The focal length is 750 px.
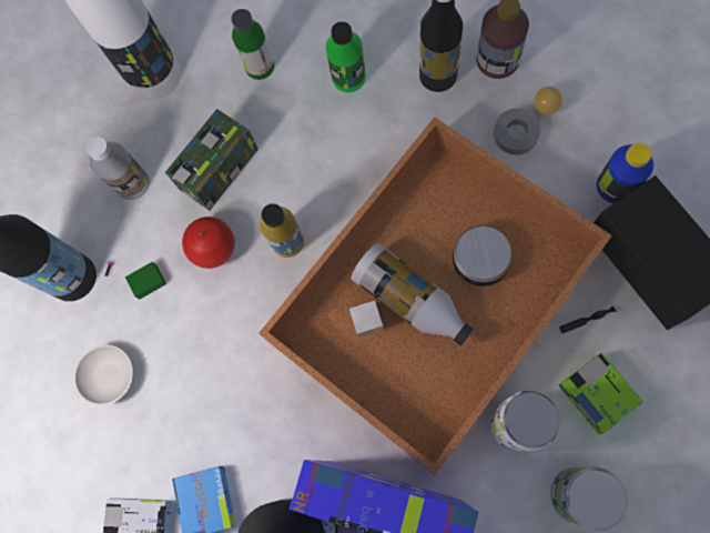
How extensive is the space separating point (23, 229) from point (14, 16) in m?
0.522

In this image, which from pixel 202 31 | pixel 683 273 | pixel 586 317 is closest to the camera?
pixel 683 273

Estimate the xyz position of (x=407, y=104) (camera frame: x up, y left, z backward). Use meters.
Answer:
(0.253, -0.083, -1.171)

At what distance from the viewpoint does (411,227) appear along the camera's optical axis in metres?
1.117

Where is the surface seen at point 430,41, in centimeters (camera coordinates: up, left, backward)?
(31.3, -10.6, -104.2)

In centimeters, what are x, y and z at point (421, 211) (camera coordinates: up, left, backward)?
(8.2, -9.9, -112.2)

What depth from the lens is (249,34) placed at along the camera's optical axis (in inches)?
43.07

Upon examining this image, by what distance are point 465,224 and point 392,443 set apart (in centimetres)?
33.6

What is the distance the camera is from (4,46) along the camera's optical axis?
1.253m

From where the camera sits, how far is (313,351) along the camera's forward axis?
1.079 metres

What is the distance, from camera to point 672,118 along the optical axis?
3.718 ft

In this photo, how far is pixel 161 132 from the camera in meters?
1.191

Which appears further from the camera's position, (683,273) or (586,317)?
(586,317)

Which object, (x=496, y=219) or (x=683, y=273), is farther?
(x=496, y=219)

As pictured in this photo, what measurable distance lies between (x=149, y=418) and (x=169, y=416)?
2.9 cm

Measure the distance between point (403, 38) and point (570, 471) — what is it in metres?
0.704

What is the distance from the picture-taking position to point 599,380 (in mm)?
1014

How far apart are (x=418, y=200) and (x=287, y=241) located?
215 mm

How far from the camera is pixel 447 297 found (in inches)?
40.67

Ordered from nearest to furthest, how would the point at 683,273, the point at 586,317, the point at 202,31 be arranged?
1. the point at 683,273
2. the point at 586,317
3. the point at 202,31

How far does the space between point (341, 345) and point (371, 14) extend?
54.4cm

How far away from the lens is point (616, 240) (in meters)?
1.025
